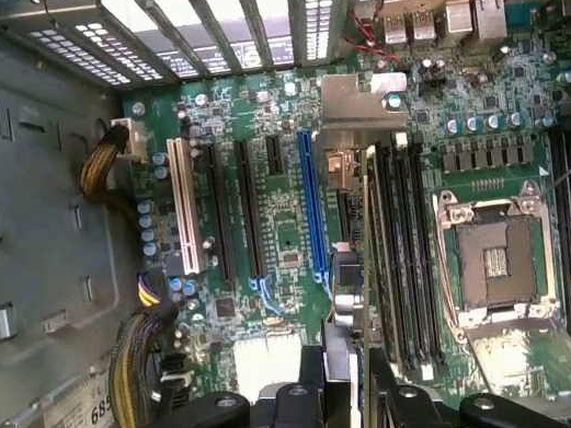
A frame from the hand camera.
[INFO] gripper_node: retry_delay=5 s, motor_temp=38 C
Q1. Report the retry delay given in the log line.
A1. 5 s

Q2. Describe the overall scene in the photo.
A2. The photo looks down into an open computer case with a green circuit board covered in slots, connectors and small components. Bundled cables run along the left side, and a dark gripper reaches in from the bottom edge. A processor socket with a metal frame sits on the right.

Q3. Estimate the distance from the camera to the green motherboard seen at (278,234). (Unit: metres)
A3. 0.285 m.

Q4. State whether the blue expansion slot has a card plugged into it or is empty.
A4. The blue expansion slot is empty.

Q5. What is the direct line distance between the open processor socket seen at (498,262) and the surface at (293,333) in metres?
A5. 0.143 m.

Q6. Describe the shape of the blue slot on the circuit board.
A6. It is a long, narrow, straight strip.

